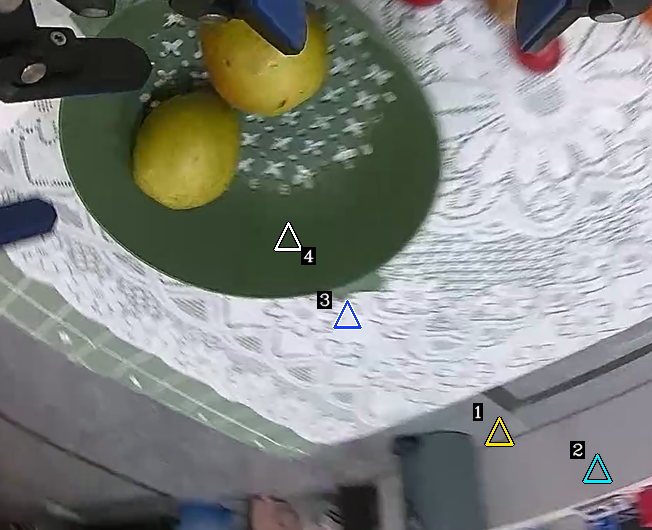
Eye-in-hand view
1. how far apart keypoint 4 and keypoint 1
155.5 cm
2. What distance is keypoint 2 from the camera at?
144.9 cm
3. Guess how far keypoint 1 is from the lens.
167.8 cm
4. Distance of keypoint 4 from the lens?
35.0 cm
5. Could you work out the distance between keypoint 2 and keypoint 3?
137.9 cm
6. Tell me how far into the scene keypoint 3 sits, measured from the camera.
48.4 cm
